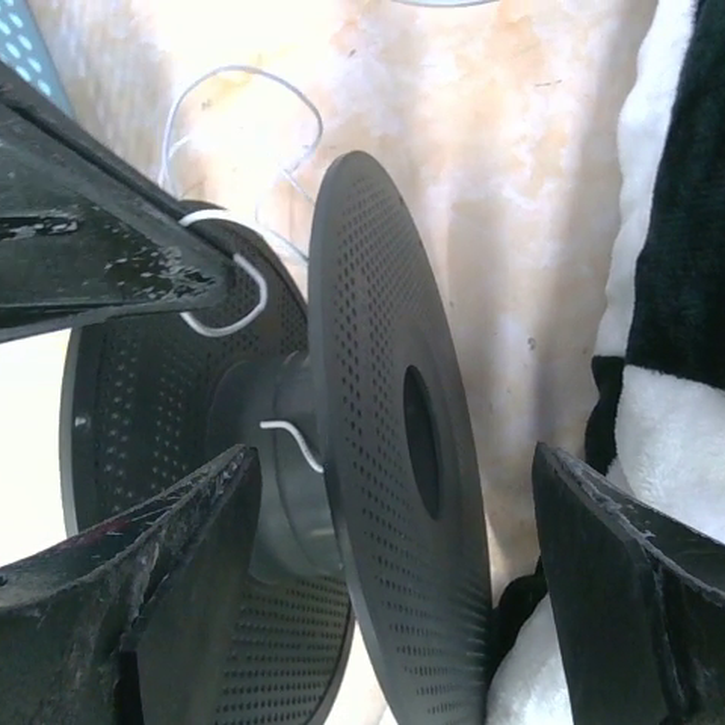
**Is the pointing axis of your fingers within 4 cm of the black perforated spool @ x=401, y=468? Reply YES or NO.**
YES.

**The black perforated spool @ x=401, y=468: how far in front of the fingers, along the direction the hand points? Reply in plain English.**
The fingertips would come level with the black perforated spool @ x=401, y=468 after a forward move of 12 mm.

